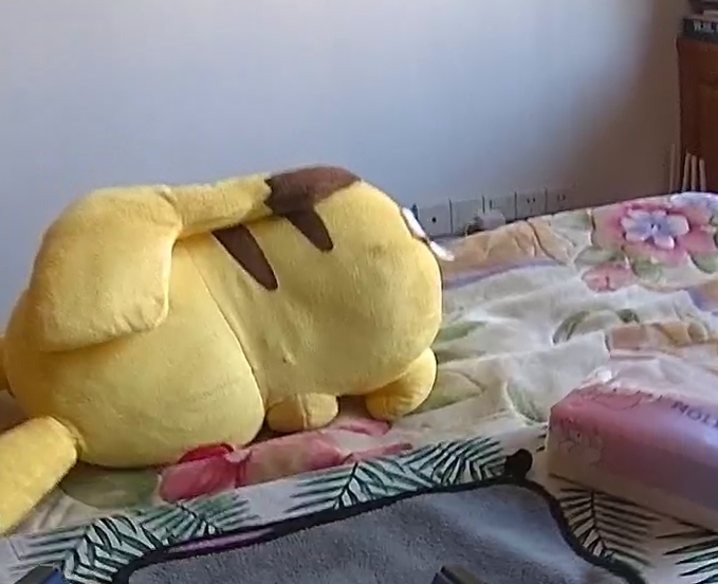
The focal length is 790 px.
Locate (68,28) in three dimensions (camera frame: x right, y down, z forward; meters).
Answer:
(-0.561, -0.545, 1.443)

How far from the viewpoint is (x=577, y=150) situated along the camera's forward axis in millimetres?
1848

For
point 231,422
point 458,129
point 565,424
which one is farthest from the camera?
point 458,129

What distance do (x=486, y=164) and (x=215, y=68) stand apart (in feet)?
2.132

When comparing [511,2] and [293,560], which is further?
[511,2]

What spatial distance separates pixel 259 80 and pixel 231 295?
1053 mm

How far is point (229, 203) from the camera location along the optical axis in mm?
649

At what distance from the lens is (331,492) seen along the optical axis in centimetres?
55.2

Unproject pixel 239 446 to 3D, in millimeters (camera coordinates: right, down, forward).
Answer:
(-100, 130, 651)

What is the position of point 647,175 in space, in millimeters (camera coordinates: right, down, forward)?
(743, -312, 1917)

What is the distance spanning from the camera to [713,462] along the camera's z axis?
47.0 centimetres

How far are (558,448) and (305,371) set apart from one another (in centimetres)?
22.8

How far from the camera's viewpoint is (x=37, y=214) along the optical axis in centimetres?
154.7

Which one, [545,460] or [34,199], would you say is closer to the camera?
[545,460]

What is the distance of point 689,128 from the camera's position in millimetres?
1867

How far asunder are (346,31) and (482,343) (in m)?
1.018

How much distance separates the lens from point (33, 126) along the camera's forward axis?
148.4 cm

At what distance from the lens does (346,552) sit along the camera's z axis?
0.477 m

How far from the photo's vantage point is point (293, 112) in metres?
1.636

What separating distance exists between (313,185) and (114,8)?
1017 mm

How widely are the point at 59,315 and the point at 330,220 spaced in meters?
0.242

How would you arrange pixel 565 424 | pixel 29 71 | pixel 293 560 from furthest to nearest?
pixel 29 71, pixel 565 424, pixel 293 560

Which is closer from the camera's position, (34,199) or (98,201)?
(98,201)
